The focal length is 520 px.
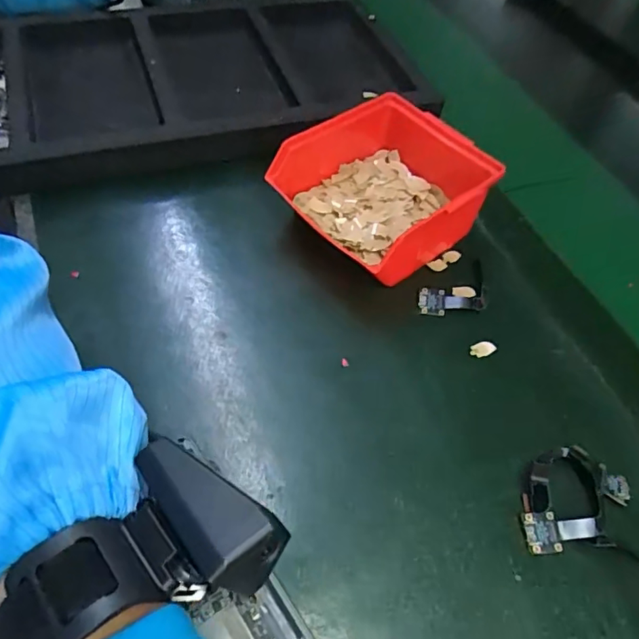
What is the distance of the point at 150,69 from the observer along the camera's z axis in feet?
1.582

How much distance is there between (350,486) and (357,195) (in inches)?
8.91

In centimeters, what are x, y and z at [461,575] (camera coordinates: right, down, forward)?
(7.5, 13.6, 27.4)

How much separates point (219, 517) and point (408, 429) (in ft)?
0.514

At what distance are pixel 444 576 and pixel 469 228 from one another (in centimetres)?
24.5

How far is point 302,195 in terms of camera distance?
16.05 inches

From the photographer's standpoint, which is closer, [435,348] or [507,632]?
[507,632]

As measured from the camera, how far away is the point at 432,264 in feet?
1.302

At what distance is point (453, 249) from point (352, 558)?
24.2 cm

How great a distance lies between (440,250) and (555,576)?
232 mm

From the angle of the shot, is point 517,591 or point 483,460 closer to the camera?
point 517,591

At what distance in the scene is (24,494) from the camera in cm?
17.8

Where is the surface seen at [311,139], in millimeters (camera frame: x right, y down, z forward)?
(-6, -131, 377)

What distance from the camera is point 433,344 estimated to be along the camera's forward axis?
1.166ft

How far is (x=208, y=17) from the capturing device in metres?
0.519

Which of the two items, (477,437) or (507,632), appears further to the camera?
(477,437)

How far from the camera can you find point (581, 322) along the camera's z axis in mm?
374

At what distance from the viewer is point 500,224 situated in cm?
41.8

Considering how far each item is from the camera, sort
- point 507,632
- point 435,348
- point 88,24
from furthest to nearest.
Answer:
1. point 88,24
2. point 435,348
3. point 507,632

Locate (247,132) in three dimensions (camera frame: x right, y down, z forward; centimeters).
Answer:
(-5.9, -15.3, 42.5)

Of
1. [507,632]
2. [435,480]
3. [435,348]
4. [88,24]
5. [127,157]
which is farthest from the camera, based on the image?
[88,24]

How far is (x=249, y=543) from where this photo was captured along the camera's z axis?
0.189 metres

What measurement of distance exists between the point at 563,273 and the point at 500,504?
0.199 m
